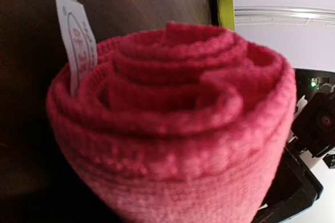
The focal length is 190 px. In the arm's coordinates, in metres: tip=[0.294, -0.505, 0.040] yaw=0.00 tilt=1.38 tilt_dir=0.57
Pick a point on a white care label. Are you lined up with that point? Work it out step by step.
White care label: at (77, 39)
Going straight down, the gripper lands at: (134, 194)
Offset right in the picture ≈ -0.053 m
Offset up in the picture ≈ 0.070 m
Picture right, in the arm's axes = (cos(yaw), sin(yaw)) = (cos(0.00), sin(0.00)) = (1.000, 0.000)
Picture up, in the arm's axes = (-sin(yaw), cos(yaw)) = (0.000, 1.000)
Move = offset right × picture right + offset up × picture up = -0.053 × (1.000, 0.000) + 0.070 × (0.000, 1.000) = (-0.053, 0.070) m
Goal = tip + move = (0.294, -0.505) + (-0.053, 0.070) = (0.241, -0.435) m
Distance to move = √((-0.053)² + 0.070²) = 0.088 m
Lined up (within 0.02 m)? 0.088 ≥ 0.02, so no
